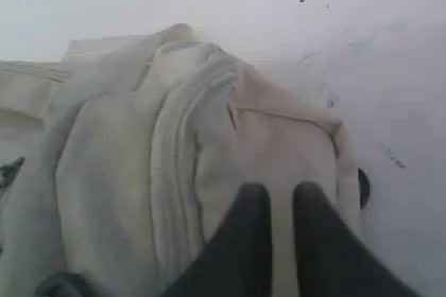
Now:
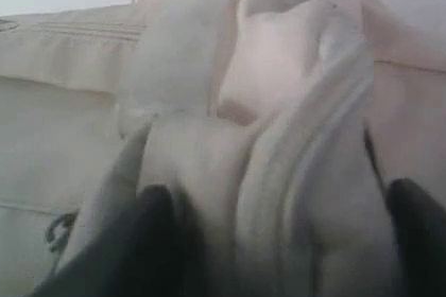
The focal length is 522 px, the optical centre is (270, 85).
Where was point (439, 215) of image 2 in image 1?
on the gripper
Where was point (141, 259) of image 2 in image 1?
on the gripper
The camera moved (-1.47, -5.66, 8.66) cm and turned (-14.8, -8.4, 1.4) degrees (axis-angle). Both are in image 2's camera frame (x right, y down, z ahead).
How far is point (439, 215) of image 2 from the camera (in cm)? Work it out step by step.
In image 1: it moves with the camera, so can't triangulate
Depth by eye: about 9.7 cm
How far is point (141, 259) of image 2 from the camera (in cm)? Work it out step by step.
In image 1: it moves with the camera, so can't triangulate
Depth by eye: about 9.1 cm
